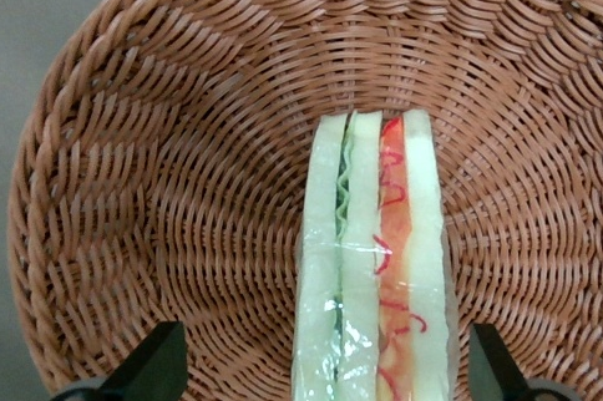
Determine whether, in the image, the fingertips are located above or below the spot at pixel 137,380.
Above.

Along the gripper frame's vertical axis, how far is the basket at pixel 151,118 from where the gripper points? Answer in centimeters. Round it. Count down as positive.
-7

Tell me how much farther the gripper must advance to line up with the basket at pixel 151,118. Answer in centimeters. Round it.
6

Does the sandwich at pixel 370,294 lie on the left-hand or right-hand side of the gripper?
right

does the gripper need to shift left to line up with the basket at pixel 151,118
Yes.

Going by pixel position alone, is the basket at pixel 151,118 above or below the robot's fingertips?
Above.

